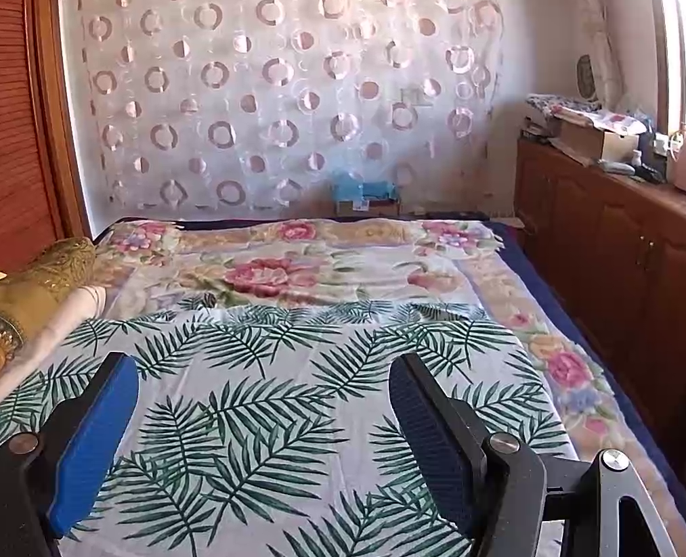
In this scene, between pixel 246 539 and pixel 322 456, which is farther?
pixel 322 456

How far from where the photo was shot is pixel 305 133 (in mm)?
1977

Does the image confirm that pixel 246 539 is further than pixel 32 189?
No

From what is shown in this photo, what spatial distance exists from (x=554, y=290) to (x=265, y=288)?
52.61 inches

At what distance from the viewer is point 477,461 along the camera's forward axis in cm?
7.7

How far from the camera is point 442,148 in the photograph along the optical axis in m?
2.00

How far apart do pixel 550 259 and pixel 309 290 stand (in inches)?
49.34

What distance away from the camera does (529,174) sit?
6.320ft

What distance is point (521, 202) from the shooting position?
2.05 metres

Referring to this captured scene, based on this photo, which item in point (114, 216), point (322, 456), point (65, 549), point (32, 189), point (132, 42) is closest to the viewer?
point (65, 549)

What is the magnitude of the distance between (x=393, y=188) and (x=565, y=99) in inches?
40.23

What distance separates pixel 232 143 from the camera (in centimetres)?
197.5

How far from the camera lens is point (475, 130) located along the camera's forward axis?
77.32 inches

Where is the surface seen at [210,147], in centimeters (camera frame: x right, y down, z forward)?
(-65.6, -66.7, 198.0)

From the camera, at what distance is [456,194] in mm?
2104

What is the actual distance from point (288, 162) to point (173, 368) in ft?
5.77

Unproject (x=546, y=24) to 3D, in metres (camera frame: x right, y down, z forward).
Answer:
(1.150, -1.282, 1.731)

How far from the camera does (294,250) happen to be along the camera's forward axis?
131.3cm

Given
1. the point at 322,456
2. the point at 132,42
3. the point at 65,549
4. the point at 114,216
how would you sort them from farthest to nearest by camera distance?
1. the point at 114,216
2. the point at 132,42
3. the point at 322,456
4. the point at 65,549

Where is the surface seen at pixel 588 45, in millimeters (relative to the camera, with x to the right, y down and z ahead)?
(1305, -1108, 1607)

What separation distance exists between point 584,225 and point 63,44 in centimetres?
269.6

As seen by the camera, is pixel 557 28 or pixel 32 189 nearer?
pixel 32 189

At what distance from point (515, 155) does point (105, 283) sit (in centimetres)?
198.3
